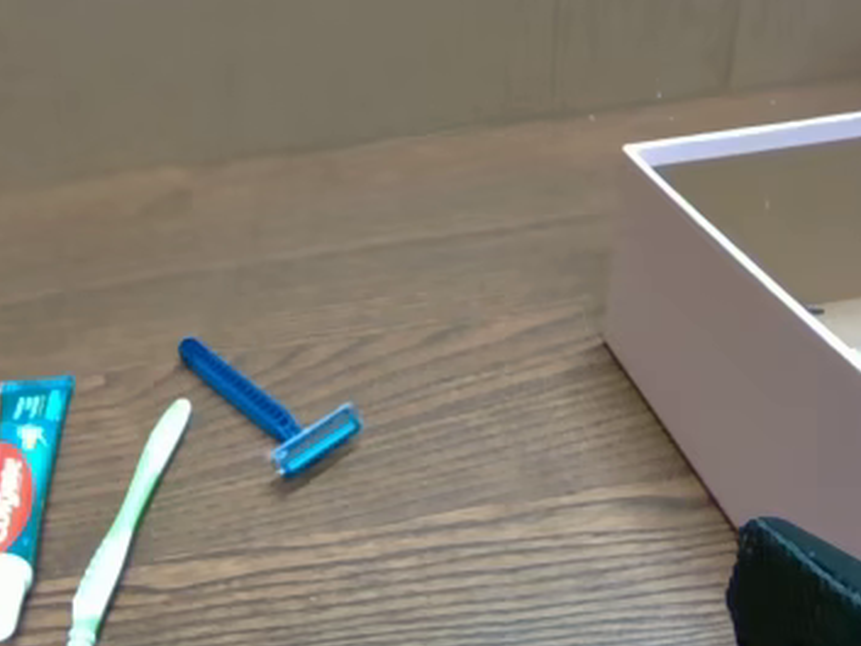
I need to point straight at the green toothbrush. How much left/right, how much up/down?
For a straight-on approach to the green toothbrush, shift the end effector 9 centimetres left and 16 centimetres down.
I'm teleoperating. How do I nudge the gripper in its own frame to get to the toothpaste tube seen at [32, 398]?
The TCP reaches the toothpaste tube seen at [32, 398] after a tool-frame translation of 15 centimetres left, 15 centimetres down and 23 centimetres forward.
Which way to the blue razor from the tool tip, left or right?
To grasp the blue razor, the jaws have to slide left.
